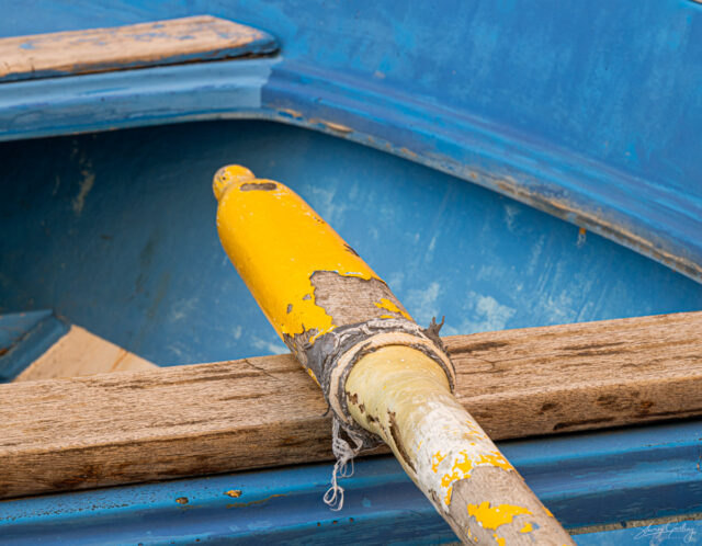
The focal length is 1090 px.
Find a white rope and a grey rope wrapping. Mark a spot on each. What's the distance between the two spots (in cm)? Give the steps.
White rope: at (341, 463), depth ≈ 74.4 cm
Grey rope wrapping: at (339, 367), depth ≈ 73.2 cm
Offset across the image ≈ 6.6 cm
Depth offset = 74.4 − 73.2 = 1.2 cm
Straight-line distance = √(offset across the image² + depth offset²) = √(6.6² + 1.2²) = 6.7 cm
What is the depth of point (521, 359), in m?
0.831
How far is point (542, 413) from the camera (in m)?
0.784
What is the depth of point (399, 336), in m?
0.739
